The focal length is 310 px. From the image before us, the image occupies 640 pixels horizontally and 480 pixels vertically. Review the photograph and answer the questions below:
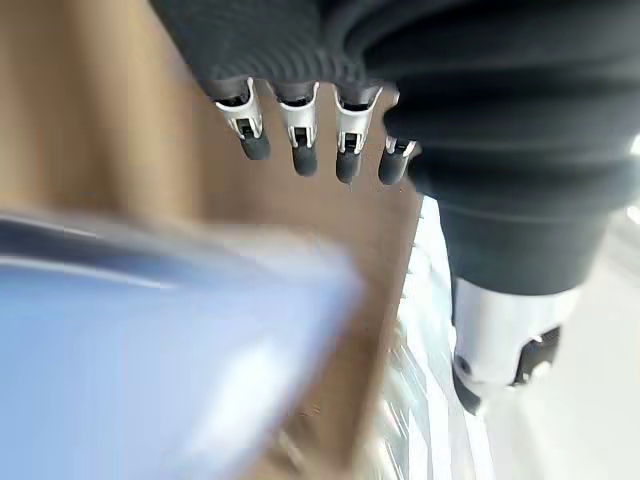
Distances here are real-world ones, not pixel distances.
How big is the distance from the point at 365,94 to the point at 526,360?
0.348ft

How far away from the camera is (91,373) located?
0.455 ft

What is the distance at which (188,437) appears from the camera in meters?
0.175

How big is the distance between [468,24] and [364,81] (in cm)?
3.1

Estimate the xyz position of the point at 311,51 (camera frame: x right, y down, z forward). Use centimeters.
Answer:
(-0.4, -4.4, 6.9)

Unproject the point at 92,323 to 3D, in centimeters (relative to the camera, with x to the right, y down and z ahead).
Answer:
(-8.2, 2.4, 10.9)

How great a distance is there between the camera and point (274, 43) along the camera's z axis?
0.070m

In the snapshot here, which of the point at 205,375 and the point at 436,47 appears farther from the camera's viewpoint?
the point at 205,375

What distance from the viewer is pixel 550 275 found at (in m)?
0.063

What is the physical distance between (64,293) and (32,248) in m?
0.021

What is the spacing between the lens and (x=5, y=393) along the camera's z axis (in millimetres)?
124

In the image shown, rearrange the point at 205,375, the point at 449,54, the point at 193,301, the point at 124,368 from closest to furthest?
the point at 449,54 → the point at 193,301 → the point at 124,368 → the point at 205,375

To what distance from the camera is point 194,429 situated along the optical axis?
0.175m

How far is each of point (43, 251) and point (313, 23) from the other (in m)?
0.135

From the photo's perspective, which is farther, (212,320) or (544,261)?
(212,320)

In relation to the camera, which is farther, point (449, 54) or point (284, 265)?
point (284, 265)

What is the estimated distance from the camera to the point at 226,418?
185 mm

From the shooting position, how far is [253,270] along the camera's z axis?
163mm

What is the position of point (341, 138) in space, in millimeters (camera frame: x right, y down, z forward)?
(7, -62, 167)

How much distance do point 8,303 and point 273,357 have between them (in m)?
0.119

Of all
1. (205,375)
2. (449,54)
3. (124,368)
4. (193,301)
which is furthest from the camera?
(205,375)

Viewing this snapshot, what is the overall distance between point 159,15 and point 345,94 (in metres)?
0.071

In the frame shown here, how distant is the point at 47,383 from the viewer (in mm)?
130
